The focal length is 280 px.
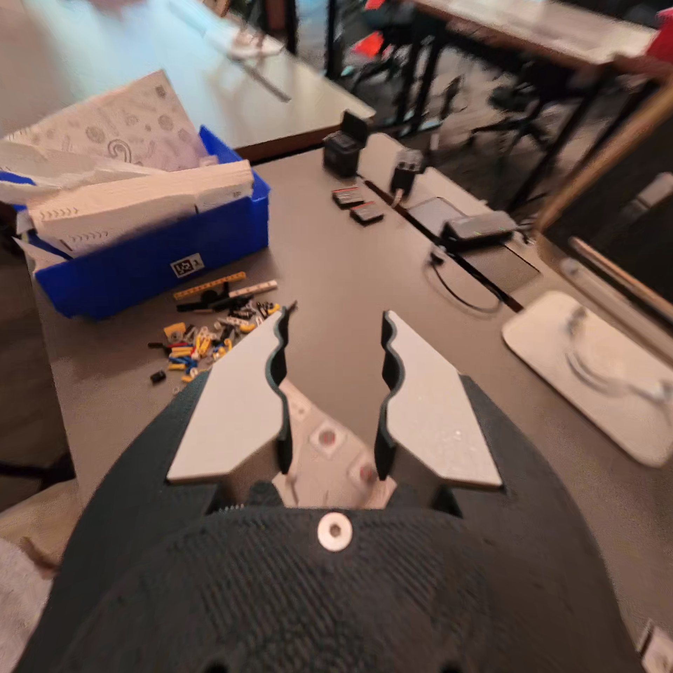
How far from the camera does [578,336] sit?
0.411m

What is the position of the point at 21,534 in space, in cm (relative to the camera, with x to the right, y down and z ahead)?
(-33.6, 21.1, 30.1)

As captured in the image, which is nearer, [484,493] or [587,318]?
[484,493]

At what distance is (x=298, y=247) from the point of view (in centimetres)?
47.9

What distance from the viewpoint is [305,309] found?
414mm

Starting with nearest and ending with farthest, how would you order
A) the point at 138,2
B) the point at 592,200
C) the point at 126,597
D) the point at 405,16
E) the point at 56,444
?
1. the point at 126,597
2. the point at 592,200
3. the point at 56,444
4. the point at 138,2
5. the point at 405,16

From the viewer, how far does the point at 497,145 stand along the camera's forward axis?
7.292ft

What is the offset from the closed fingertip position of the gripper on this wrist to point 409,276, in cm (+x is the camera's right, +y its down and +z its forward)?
(12.0, -8.4, 31.2)

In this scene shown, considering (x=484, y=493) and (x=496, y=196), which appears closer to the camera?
(x=484, y=493)

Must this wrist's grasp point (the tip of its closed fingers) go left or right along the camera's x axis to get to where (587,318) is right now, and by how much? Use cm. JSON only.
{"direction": "right", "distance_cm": 38.5}

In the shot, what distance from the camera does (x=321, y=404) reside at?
13.46 inches

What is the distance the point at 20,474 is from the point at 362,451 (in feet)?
2.876

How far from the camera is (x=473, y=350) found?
39.8cm

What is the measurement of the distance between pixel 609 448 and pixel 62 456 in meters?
1.362

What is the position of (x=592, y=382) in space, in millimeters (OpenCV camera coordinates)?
(339, 61, 373)

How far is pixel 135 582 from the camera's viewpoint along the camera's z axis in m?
0.044

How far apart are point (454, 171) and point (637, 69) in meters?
1.045

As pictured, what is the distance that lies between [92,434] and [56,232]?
0.697ft

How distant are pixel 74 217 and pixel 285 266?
0.821 feet

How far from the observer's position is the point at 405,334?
0.111 metres

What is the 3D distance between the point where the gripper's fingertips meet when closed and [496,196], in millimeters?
2206

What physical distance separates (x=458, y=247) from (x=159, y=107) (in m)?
0.514

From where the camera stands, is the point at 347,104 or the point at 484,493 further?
the point at 347,104

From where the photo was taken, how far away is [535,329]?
41.9 centimetres

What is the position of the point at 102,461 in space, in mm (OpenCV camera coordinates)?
(-243, 130, 293)

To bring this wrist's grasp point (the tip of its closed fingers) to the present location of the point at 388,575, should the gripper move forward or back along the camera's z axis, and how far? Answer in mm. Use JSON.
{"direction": "back", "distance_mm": 108}

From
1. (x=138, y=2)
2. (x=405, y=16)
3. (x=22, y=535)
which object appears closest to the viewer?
(x=22, y=535)
